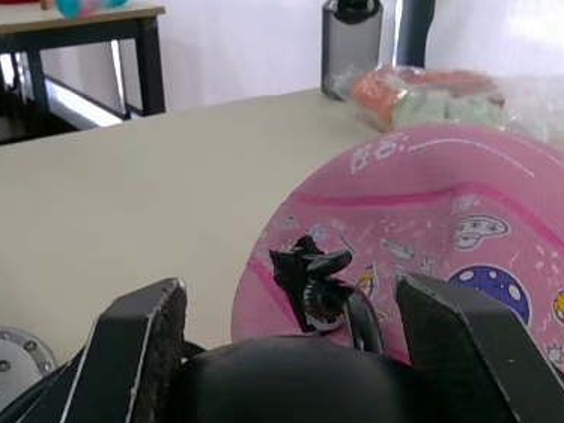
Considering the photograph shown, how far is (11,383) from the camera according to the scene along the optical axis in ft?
0.76

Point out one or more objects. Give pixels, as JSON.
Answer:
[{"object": "black handle", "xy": [322, 297]}]

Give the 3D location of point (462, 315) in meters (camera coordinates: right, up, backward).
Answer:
(0.022, -0.013, -0.074)

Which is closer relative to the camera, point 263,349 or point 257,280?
point 263,349

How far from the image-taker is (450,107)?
70.5cm

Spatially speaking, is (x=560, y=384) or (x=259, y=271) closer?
(x=560, y=384)

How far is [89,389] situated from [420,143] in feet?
0.68

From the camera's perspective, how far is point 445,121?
692mm

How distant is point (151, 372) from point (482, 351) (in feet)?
0.13

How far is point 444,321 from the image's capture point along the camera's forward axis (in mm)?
77

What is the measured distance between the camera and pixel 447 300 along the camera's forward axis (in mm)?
79

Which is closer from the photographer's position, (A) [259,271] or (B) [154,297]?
(B) [154,297]

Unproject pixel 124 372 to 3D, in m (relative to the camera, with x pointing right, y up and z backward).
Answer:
(-0.018, -0.018, -0.064)

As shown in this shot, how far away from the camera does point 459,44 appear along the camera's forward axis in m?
1.06

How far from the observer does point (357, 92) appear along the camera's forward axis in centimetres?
78.9

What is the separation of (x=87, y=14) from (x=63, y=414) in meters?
1.65

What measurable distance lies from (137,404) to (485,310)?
0.145 ft

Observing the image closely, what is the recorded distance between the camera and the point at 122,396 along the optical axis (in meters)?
0.06
